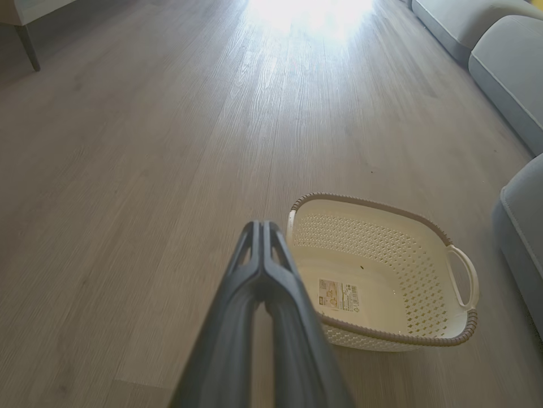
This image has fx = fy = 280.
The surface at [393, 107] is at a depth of 43.9in.
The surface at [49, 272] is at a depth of 19.4in.
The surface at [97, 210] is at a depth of 23.2in.
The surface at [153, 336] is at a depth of 17.9in.
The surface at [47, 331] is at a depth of 17.1in.
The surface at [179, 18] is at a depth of 51.7in.
